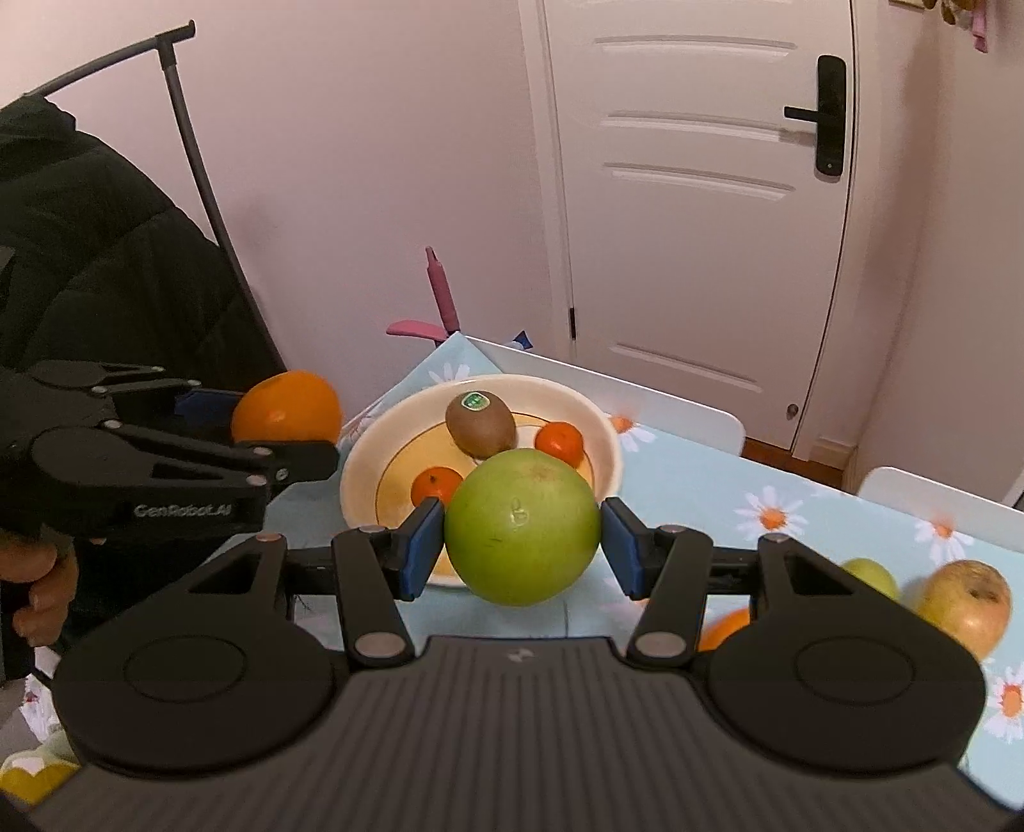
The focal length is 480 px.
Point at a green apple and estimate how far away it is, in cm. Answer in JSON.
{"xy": [524, 518], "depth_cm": 12.3}
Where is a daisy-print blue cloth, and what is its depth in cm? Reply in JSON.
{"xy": [673, 480], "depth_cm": 33.9}
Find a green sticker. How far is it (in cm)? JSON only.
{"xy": [474, 402], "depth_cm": 36.9}
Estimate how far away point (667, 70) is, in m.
0.897
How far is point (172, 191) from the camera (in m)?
0.506
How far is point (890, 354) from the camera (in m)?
0.937
